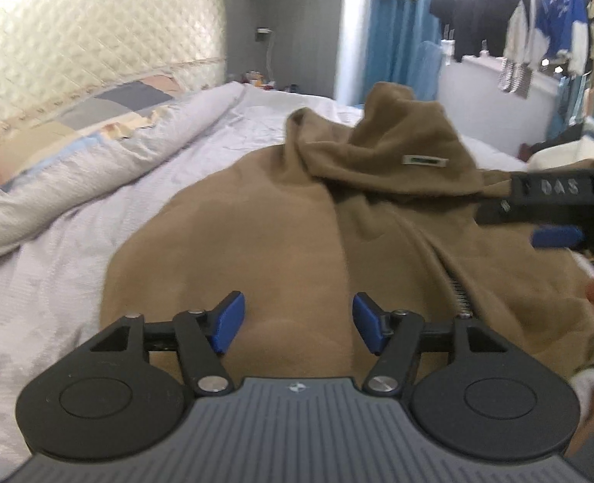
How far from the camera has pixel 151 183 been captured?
0.451 meters

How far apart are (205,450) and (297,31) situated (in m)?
1.860

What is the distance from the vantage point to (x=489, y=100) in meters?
1.884

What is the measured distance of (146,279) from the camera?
193mm

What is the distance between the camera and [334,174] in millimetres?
419

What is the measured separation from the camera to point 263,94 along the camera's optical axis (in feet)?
3.035

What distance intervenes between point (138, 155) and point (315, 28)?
1.464m

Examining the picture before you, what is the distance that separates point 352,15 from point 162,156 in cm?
166.4

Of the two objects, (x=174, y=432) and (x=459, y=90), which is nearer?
(x=174, y=432)

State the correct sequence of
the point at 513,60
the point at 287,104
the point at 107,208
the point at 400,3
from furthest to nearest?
the point at 400,3 → the point at 513,60 → the point at 287,104 → the point at 107,208

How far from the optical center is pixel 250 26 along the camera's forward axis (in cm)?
129.9

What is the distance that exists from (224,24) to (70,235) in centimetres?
128.4

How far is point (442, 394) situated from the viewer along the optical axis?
5.6 cm

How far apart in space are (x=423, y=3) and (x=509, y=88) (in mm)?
947

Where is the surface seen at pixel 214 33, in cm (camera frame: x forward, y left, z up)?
(104.8, 38.3, 95.1)

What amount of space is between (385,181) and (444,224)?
109 millimetres

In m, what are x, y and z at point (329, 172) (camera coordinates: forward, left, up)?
(0.419, -0.048, 0.101)

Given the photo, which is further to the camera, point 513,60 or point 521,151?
point 521,151

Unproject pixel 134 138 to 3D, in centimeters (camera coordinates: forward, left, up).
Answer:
(46.6, 30.9, 19.2)

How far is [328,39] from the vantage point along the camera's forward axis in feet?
4.548

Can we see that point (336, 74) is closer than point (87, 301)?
No

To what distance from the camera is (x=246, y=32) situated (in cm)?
129.2

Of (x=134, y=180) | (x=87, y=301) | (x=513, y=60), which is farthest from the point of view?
(x=513, y=60)
